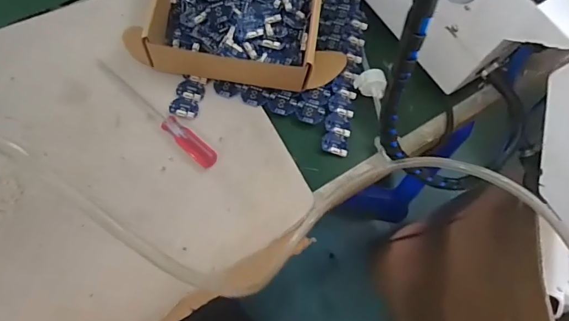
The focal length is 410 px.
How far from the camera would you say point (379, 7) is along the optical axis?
0.457m

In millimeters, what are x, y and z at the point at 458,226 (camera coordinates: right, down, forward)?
(283, 107, 694)

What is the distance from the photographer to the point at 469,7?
363mm

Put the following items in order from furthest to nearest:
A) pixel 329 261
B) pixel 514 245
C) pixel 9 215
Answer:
pixel 329 261 → pixel 514 245 → pixel 9 215

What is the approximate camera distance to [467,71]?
0.404 metres

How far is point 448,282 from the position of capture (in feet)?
2.299

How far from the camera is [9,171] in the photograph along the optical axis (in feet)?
1.201

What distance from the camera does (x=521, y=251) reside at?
536 millimetres

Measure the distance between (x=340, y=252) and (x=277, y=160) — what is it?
785mm

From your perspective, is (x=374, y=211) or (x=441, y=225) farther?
(x=374, y=211)

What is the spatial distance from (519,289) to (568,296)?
5.5 cm

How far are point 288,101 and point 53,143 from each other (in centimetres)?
23.7

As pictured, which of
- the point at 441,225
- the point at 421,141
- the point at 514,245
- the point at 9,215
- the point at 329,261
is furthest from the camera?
the point at 329,261

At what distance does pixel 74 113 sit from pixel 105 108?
0.029m

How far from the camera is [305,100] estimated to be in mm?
427

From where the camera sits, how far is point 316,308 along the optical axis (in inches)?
42.15

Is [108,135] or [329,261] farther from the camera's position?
[329,261]

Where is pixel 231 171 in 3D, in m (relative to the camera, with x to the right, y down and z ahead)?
(-0.053, 0.011, 0.398)

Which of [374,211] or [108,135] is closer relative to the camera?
[108,135]

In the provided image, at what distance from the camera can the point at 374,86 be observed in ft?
1.431

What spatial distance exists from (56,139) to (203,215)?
0.532ft

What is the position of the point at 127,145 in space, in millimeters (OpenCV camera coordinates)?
(-157, -15, 397)
